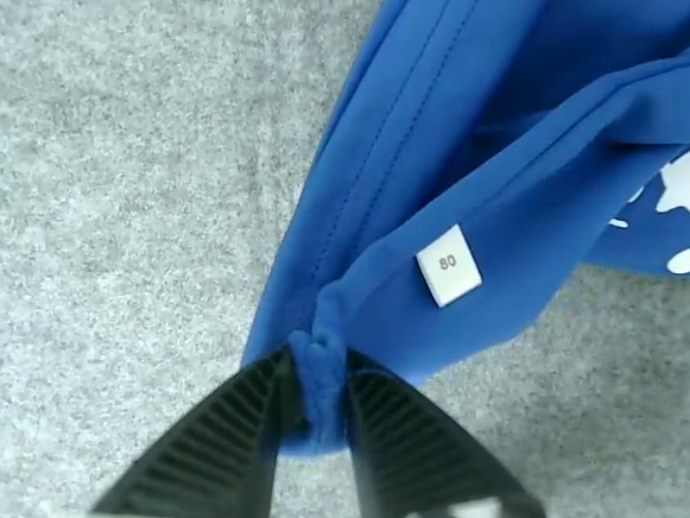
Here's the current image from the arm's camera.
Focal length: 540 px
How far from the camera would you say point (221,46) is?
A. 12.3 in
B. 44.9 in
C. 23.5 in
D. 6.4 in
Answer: D
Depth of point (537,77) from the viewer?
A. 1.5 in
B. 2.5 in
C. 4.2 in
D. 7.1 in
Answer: D
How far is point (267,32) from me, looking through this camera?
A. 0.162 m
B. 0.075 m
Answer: A
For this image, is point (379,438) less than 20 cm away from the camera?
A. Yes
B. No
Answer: A
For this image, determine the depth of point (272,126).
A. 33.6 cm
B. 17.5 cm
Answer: B
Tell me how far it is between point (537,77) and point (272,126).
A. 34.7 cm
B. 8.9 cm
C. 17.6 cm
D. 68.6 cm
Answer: B
